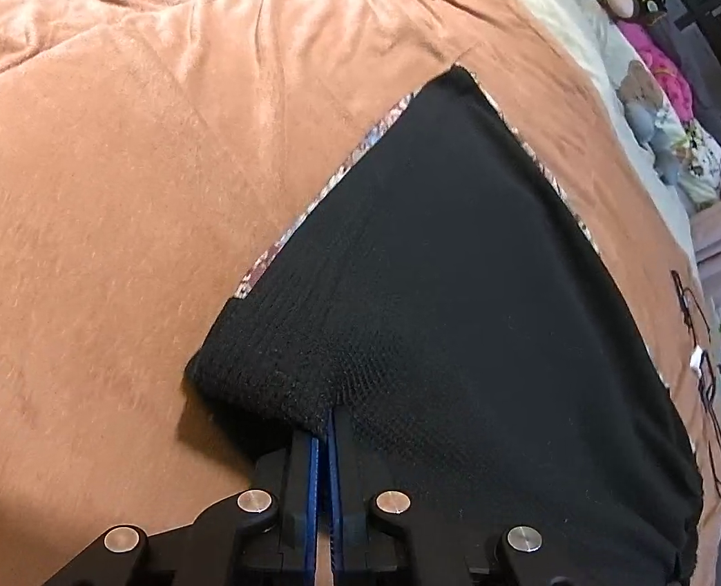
Q1. Depth of the brown blanket at (37,157) from the viewer? Answer in a sentence. If it isn't there, say "null".
A1. Looking through the camera, the brown blanket at (37,157) is about 4.8 inches away.

Q2. Could you estimate how far the spot at (215,481) is from the camera? Answer in a sentence.
A2. The distance from the camera to the spot at (215,481) is 4.8 inches.

